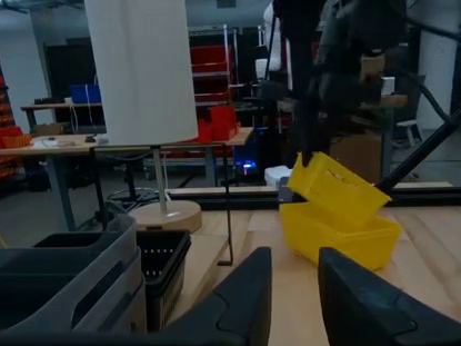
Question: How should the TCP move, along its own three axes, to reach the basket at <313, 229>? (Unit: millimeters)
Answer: It's 54mm right, 157mm down and 378mm forward.

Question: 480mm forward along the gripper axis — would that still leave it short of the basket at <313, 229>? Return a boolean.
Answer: False

